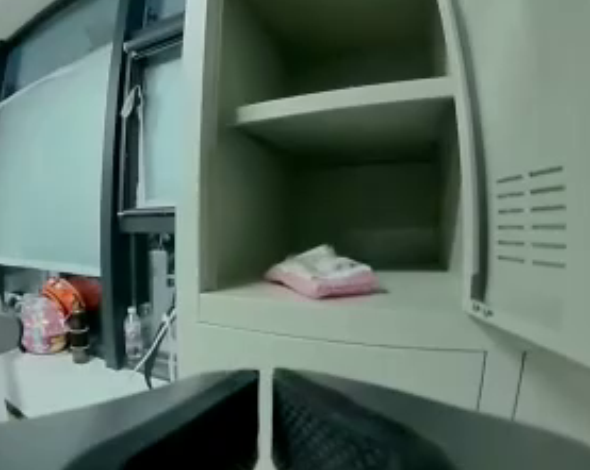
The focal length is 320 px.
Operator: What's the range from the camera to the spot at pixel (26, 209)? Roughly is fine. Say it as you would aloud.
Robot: one thousand six hundred seven millimetres
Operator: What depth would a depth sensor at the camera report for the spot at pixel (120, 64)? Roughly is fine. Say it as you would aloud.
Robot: one thousand two hundred ten millimetres
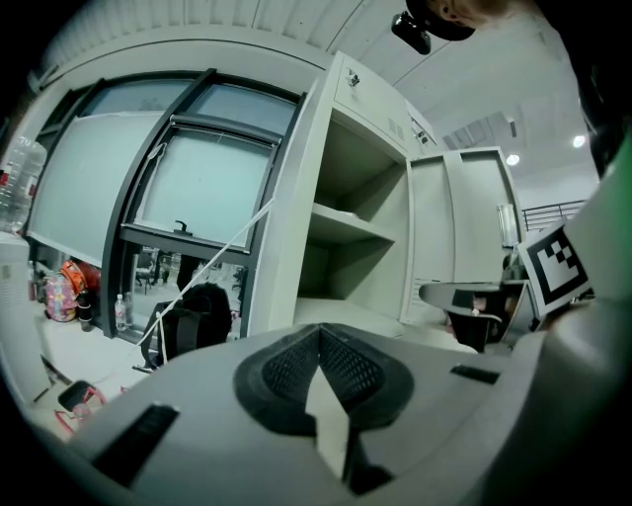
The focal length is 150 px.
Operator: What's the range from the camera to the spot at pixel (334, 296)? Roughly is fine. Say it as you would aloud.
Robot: five hundred sixty-seven millimetres
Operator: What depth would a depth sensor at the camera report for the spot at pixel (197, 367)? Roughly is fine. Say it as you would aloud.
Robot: forty-six millimetres
